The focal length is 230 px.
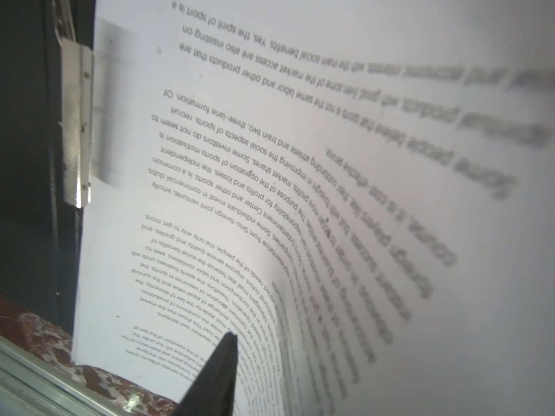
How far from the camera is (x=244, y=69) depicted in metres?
0.099

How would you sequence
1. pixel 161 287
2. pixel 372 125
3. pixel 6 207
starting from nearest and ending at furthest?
pixel 372 125 < pixel 161 287 < pixel 6 207

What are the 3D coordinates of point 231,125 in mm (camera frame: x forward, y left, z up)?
(108, 21, 35)

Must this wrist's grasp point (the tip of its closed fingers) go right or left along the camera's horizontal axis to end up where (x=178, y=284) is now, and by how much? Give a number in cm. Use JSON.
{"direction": "left", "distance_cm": 6.1}

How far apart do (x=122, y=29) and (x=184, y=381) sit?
0.672ft

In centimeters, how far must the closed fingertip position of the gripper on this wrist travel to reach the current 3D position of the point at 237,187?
6.7

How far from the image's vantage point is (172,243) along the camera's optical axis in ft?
0.450

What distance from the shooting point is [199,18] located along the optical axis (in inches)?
3.86

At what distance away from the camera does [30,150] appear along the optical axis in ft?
0.486

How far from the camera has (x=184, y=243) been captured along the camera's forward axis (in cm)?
13.5

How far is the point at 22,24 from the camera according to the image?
0.407 ft

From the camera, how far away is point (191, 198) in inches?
4.92

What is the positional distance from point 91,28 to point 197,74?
0.054 metres

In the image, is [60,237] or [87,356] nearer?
[60,237]

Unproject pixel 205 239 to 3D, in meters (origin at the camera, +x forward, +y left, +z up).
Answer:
(0.131, 0.040, -0.016)

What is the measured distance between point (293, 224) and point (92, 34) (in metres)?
0.124

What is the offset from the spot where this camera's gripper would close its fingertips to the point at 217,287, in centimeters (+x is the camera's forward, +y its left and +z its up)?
(4.4, 3.6, 0.8)

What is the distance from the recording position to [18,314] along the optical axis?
0.215 meters

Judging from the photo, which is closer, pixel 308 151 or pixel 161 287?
pixel 308 151

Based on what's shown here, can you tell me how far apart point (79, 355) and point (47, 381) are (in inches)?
3.74

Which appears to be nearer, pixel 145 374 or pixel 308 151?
pixel 308 151

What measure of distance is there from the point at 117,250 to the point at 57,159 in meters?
0.063

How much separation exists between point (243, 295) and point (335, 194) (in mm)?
77

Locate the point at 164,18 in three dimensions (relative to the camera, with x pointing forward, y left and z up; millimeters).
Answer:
(101, 48, 75)

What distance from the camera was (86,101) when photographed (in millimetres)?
104

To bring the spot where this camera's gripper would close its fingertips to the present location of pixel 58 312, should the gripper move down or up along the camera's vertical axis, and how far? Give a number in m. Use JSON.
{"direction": "down", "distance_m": 0.028}

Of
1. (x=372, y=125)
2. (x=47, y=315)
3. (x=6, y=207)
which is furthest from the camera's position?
(x=47, y=315)
